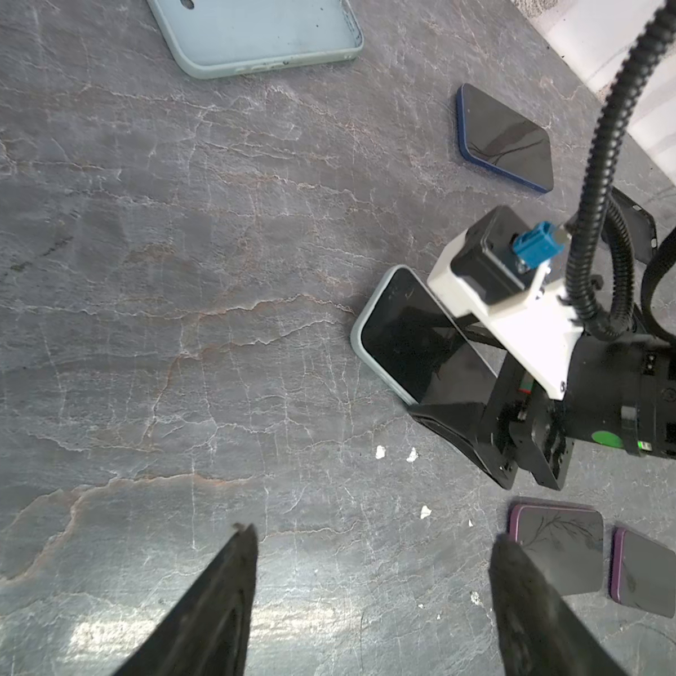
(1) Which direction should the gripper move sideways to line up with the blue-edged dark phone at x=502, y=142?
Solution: right
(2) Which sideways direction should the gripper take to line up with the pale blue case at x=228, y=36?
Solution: left
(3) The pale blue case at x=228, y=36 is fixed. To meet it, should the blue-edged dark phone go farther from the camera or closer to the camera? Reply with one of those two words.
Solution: closer
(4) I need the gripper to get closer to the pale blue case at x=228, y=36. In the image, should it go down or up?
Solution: up
